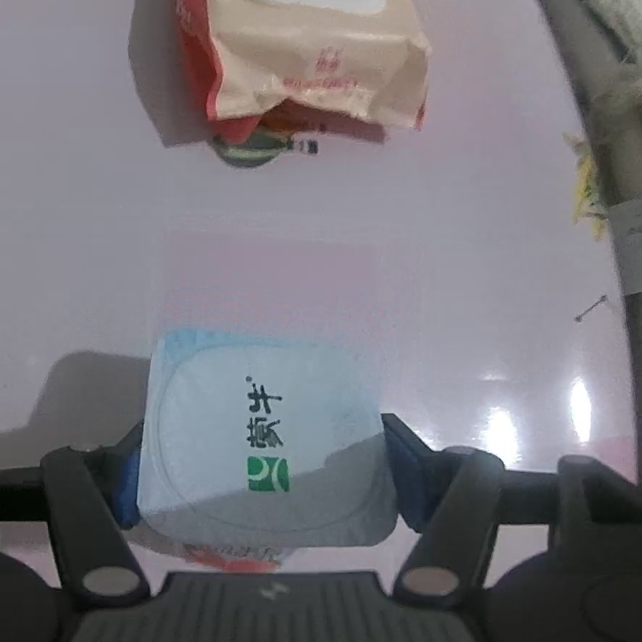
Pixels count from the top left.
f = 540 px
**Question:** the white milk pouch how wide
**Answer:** Approx. 0.056 metres.

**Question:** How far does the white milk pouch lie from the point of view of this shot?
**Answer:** Approx. 0.118 metres.

